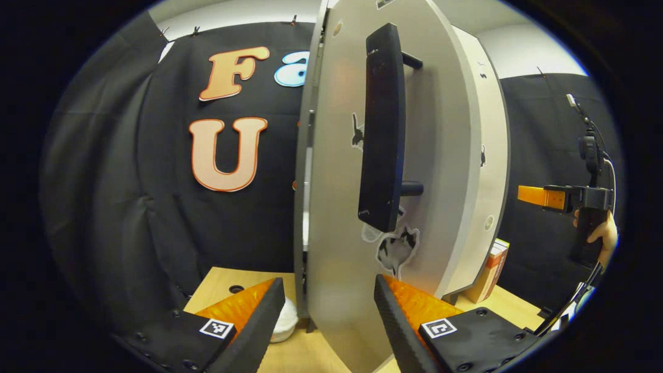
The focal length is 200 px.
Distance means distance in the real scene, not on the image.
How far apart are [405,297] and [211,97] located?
2.630 ft

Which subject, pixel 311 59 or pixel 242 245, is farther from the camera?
pixel 242 245

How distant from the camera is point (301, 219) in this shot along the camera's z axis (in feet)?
0.994

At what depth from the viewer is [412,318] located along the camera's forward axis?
74mm

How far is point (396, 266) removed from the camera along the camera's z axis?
0.137m

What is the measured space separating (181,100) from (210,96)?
137 millimetres

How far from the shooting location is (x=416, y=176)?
0.405 feet

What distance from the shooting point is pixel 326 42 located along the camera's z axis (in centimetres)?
26.6

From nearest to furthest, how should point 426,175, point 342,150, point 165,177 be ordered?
1. point 426,175
2. point 342,150
3. point 165,177

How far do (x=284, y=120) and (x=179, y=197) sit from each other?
506 mm

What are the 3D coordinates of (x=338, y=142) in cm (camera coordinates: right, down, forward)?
(0.8, -6.0, 22.8)

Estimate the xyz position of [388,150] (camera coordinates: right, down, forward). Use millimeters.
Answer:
(32, -23, 104)

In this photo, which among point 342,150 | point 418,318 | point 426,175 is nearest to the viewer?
point 418,318

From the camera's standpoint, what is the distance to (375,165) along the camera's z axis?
0.115 m

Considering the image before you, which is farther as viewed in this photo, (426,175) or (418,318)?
(426,175)

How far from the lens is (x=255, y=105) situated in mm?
590

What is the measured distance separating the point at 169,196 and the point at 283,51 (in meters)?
0.786

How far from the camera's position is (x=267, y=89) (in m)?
0.596

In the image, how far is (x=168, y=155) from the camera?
20.78 inches

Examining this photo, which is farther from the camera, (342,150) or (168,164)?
(168,164)

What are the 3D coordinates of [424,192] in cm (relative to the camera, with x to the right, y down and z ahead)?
(6.1, 0.4, 11.7)

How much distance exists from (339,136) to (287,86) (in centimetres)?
54.6

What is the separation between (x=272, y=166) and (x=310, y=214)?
0.385 m
